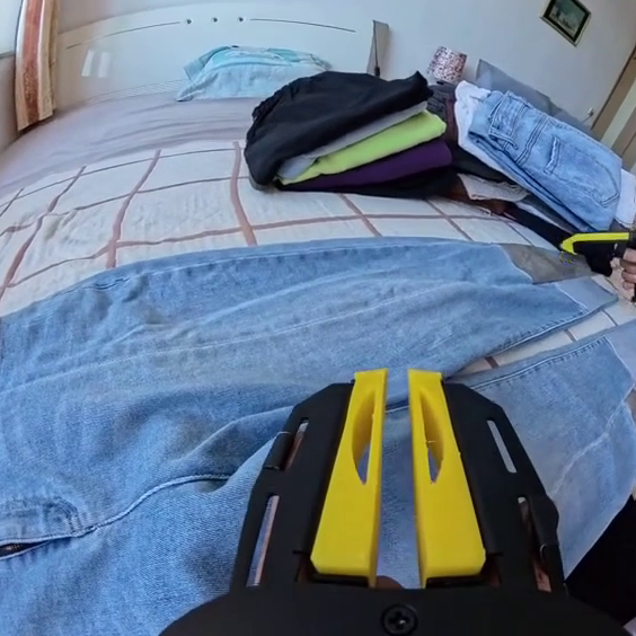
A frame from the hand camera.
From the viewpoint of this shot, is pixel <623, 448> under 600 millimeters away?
Yes.
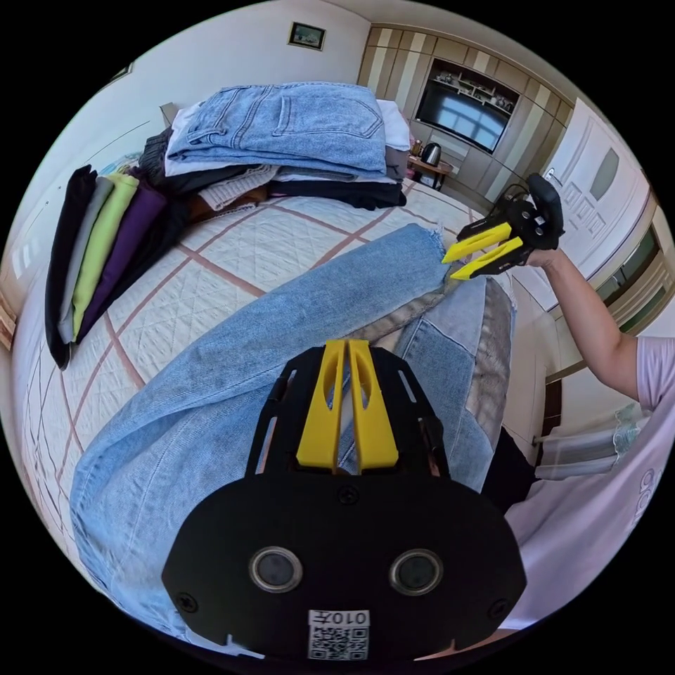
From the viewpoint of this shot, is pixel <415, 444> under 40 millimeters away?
No.
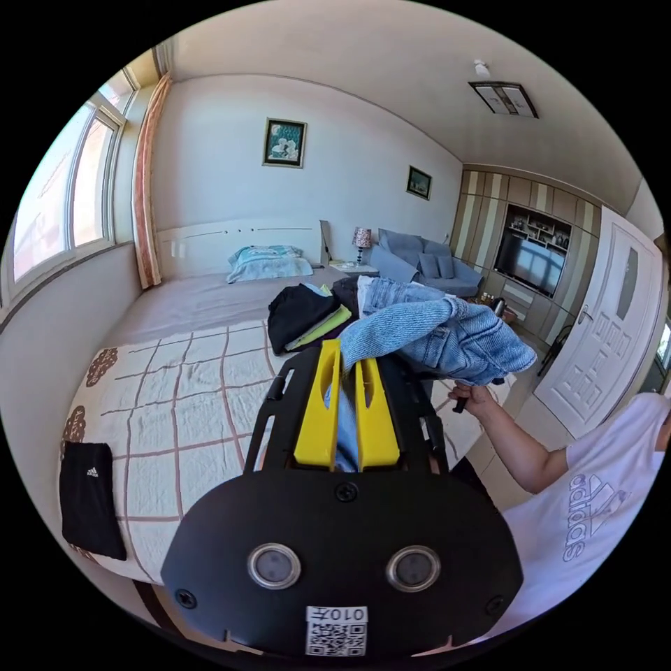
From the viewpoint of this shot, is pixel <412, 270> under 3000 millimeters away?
Yes.
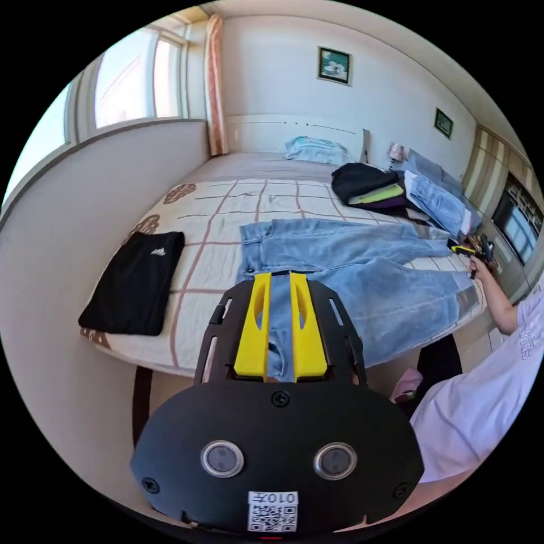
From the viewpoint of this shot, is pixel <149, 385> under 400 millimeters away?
No.
